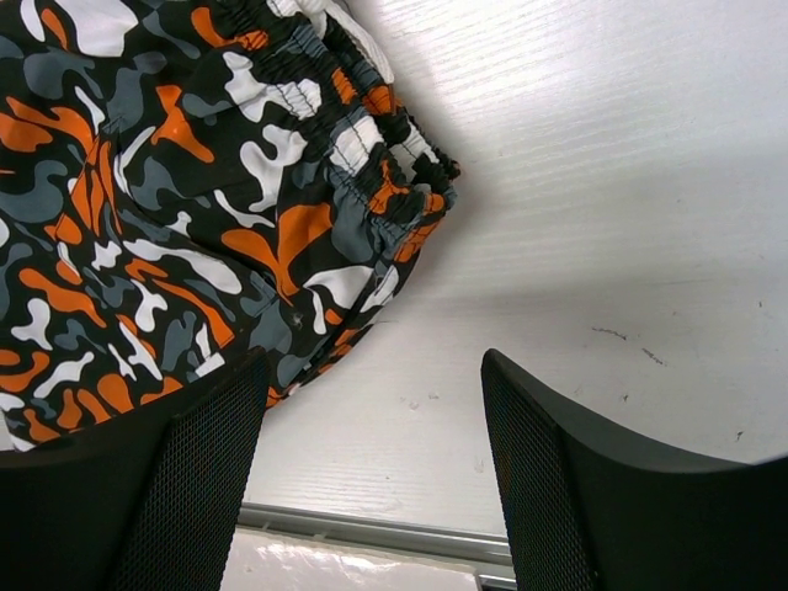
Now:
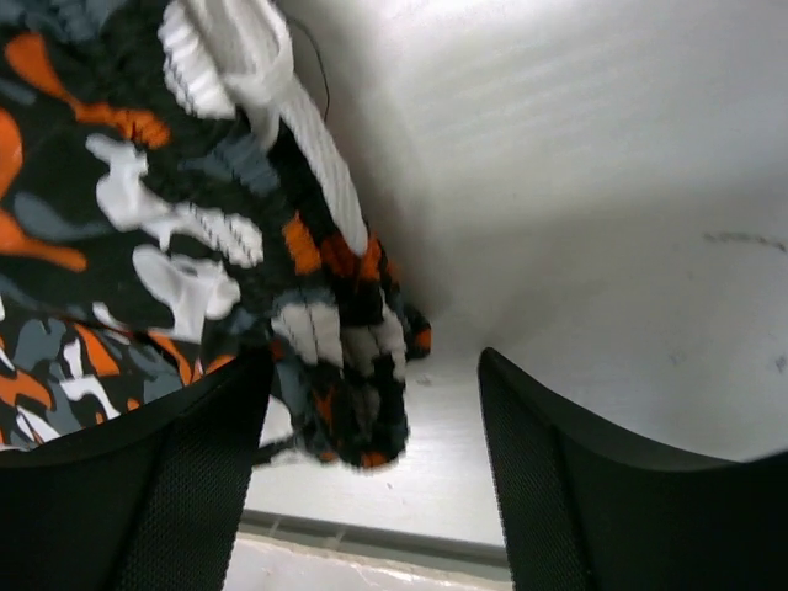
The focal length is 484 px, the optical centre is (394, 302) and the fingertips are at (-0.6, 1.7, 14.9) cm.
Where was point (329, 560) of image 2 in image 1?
[315, 551]
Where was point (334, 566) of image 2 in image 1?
[318, 558]
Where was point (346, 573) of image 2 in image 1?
[327, 564]
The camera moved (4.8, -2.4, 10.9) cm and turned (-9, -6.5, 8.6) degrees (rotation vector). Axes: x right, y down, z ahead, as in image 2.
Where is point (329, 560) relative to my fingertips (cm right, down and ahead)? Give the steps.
Same point in image 1: (315, 551)
Lens distortion: small
Without the rotation = (315, 551) rotated by (9, 6.5, -8.6) degrees = (404, 464)
Parallax in y = 464 - 560 = -96 px
Pixels from centre = 464 - 302 = 162 px
Depth = (focal length × move down - pixels from centre × move ahead) / parallax = (484 × (-2.4) - 162 × 10.9) / (-96) = (-1161.6 - 1765.8) / (-96) = -2927.4 / (-96) = 30.5 cm
Right of the camera = (x - centre x) × depth / focal length = (329 - 394) × 30.5 / 484 = -4.1 cm
Down from the camera = (y - centre y) × depth / focal length = (560 - 302) × 30.5 / 484 = 16.3 cm
Offset = (right, down, depth) - fingertips = (-4.1, 16.3, 30.5) - (-0.6, 1.7, 14.9) = (-3.5, 14.6, 15.6) cm
Between the fingers? no
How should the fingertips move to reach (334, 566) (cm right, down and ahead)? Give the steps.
Same point in image 1: (318, 558)
Lens distortion: small
Without the rotation = (318, 558) rotated by (9, 6.5, -8.6) degrees = (407, 470)
Parallax in y = 470 - 566 = -96 px
Pixels from centre = 470 - 302 = 168 px
Depth = (focal length × move down - pixels from centre × move ahead) / parallax = (484 × (-2.4) - 168 × 10.9) / (-96) = (-1161.6 - 1831.2) / (-96) = -2992.8 / (-96) = 31.2 cm
Right of the camera ≈ -3.9 cm
Down from the camera ≈ 17.3 cm
Offset = (right, down, depth) - fingertips = (-3.9, 17.3, 31.2) - (-0.6, 1.7, 14.9) = (-3.3, 15.6, 16.3) cm
Between the fingers? no
